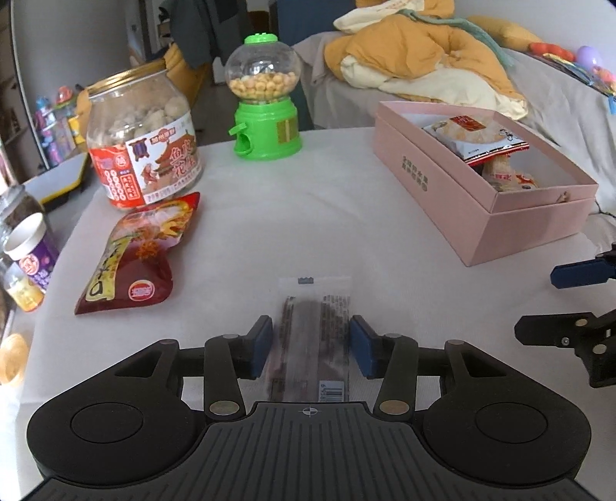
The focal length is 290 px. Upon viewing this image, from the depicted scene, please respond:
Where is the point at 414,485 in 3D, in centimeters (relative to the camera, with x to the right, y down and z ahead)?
(1.9, 4.2, 3.7)

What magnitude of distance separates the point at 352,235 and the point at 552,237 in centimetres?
20.5

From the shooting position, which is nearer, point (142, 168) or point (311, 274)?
point (311, 274)

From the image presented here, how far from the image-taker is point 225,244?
0.219 metres

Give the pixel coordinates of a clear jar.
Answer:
[144,141]

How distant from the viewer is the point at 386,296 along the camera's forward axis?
182mm

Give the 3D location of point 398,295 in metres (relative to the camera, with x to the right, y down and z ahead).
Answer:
(0.059, 0.027, 0.182)

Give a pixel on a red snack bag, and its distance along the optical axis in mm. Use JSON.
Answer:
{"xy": [137, 258], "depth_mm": 183}

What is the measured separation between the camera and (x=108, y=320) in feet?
0.543

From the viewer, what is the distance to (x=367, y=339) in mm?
104

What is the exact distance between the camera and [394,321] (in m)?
0.168

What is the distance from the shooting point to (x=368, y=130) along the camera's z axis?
1.256 ft

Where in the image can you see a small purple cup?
[33, 254]

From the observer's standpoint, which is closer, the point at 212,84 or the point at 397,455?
the point at 397,455

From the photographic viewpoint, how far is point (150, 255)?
0.614 ft

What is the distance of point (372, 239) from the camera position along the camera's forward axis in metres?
0.220

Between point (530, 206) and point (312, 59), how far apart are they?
129.5cm

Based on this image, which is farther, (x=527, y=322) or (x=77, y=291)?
(x=77, y=291)

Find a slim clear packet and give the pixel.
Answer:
(314, 335)

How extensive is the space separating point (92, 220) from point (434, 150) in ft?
1.147

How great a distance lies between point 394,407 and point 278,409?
0.091 ft

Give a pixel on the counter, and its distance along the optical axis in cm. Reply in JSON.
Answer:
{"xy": [308, 216], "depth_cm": 24.2}

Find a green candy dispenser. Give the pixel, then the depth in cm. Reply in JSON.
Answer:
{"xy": [268, 98], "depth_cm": 28.2}
